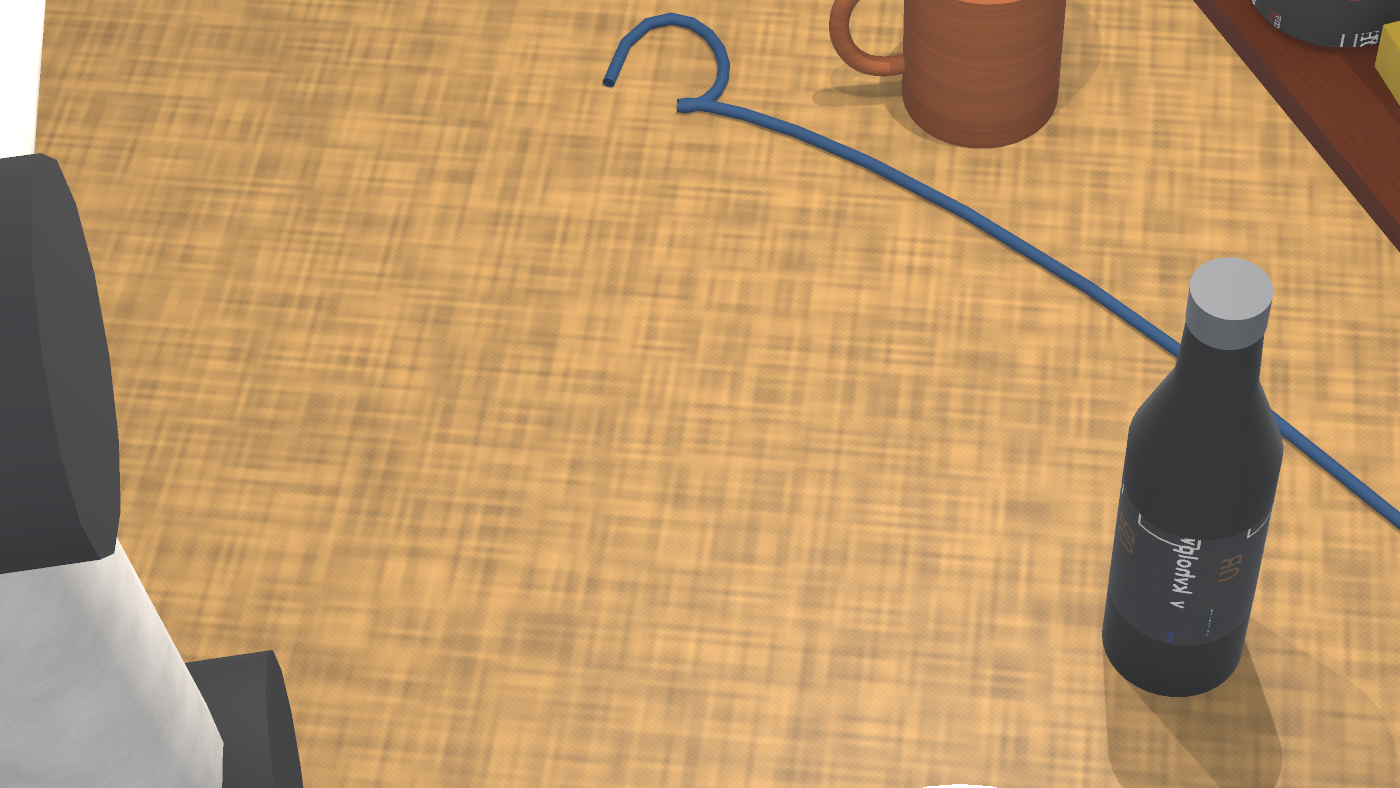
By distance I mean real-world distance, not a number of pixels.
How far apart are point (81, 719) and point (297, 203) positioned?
574mm

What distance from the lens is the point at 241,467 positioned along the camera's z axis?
126.3 centimetres

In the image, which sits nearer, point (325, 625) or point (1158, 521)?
point (1158, 521)

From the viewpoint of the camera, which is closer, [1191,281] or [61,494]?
[61,494]

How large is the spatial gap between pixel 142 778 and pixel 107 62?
628 mm

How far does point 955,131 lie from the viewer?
136.1 cm

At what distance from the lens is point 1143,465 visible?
106.8cm

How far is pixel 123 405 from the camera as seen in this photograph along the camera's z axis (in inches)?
50.73

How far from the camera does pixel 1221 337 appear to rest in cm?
100.4

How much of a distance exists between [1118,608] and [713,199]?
32.3 centimetres

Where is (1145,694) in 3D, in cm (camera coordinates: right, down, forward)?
(18.8, 12.7, 116.9)

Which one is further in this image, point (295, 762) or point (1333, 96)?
point (1333, 96)

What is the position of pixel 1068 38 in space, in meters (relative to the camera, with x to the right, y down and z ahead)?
(0.188, -0.181, 1.411)

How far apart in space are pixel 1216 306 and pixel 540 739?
13.87 inches

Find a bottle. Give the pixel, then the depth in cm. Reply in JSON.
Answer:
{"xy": [1196, 495], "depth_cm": 105.8}

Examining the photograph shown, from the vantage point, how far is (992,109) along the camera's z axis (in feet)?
4.412

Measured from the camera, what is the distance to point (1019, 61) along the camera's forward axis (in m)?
1.323

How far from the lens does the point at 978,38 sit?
1.308m
